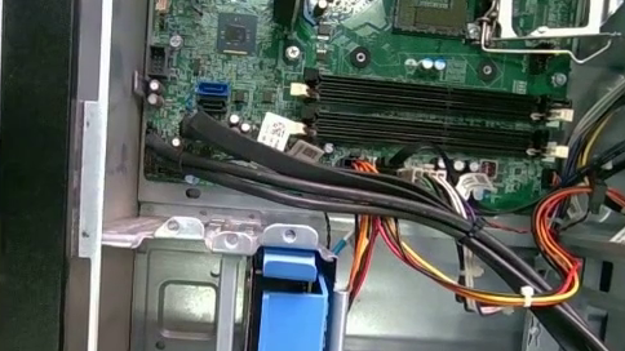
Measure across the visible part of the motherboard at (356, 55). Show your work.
True span ~ 24.4 cm
Edges: (152, 40), (569, 71)
Apparent span = sqrt((569 - 152)**2 + (71 - 40)**2) = 418 px
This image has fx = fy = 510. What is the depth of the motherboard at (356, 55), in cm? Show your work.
Depth = focal length * true span / apparent span = 510 * 24.4 / 418 = 29.8 cm
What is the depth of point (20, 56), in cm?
13.5
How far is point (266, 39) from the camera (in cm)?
29.0
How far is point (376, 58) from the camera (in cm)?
29.4
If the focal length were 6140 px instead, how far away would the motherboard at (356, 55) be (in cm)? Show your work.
Depth = focal length * true span / apparent span = 6140 * 24.4 / 418 = 358.4 cm
